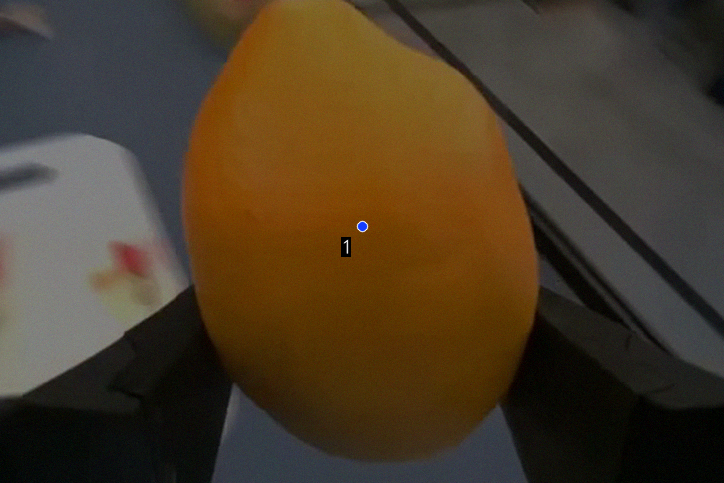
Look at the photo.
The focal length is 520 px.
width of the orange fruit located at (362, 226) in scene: 5.9 centimeters
